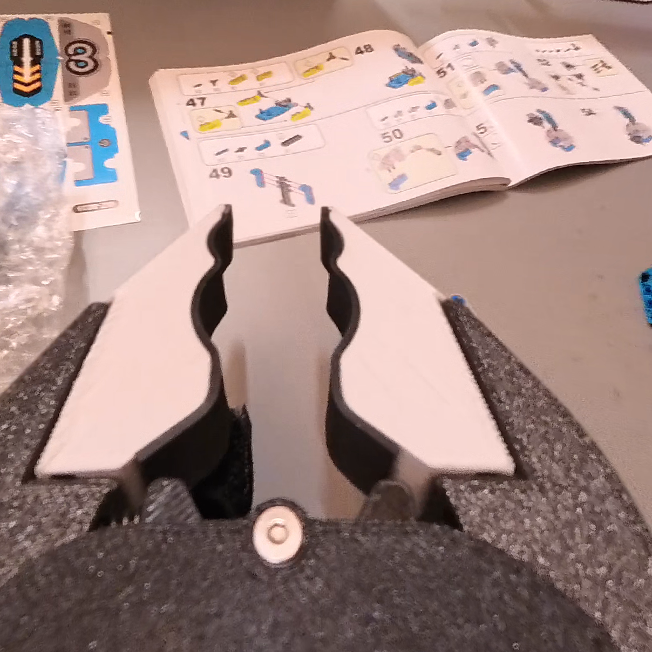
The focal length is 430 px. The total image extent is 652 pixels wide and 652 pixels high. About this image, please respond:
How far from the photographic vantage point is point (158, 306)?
89 millimetres

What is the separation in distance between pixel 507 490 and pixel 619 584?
0.54 inches

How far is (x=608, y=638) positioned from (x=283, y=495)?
13.4 centimetres

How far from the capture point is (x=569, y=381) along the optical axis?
22.5cm

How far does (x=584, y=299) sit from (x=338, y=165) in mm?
149

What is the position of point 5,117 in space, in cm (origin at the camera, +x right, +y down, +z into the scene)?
(-13.3, -8.7, 15.5)

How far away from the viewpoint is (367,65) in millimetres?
251

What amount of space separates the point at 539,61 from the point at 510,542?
367mm

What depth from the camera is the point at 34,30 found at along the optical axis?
0.222m

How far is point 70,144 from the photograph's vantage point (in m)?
0.202

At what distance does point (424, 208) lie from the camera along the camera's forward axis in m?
0.244

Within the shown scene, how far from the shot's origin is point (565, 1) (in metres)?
0.371

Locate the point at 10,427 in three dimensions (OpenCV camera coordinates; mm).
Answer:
(-49, 15, 67)

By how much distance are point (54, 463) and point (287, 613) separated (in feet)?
0.127

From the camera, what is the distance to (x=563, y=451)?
0.240ft

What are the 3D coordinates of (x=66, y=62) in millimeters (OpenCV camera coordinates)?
(-154, -157, 219)

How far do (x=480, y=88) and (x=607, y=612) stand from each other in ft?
0.969

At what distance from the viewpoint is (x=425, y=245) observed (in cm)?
23.4
